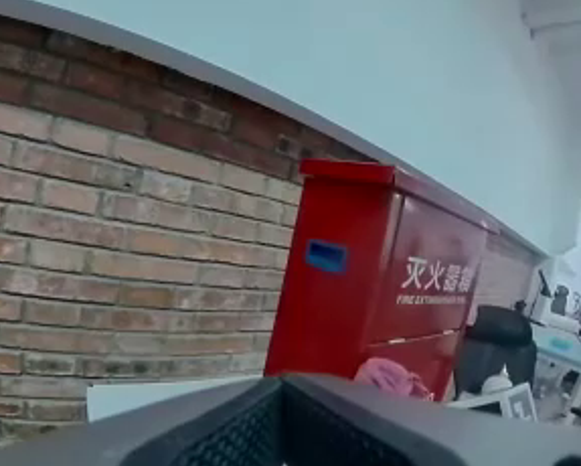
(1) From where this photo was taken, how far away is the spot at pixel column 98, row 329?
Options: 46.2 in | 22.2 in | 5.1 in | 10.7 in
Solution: 22.2 in
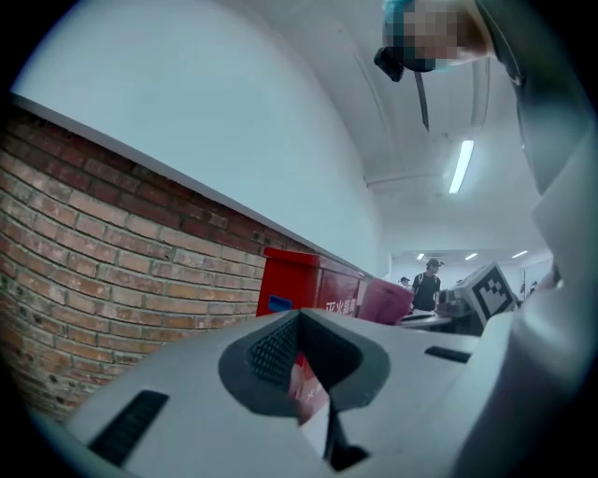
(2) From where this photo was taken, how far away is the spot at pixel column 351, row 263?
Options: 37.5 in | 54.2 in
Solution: 54.2 in
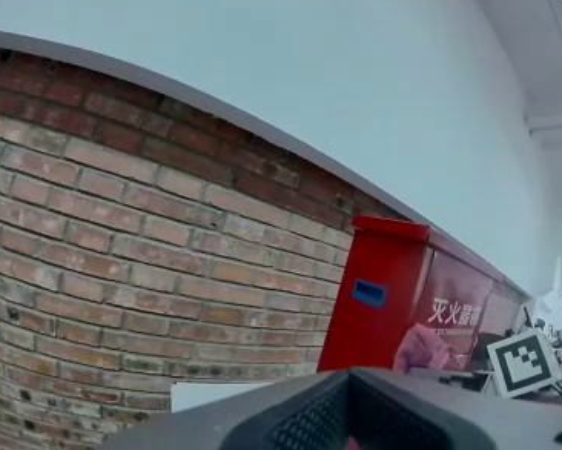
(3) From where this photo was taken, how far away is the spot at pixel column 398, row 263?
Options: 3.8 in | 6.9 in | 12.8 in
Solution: 12.8 in
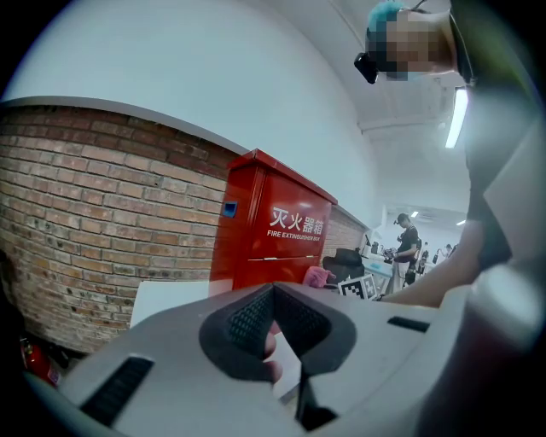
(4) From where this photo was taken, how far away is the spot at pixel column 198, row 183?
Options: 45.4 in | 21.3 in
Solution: 21.3 in
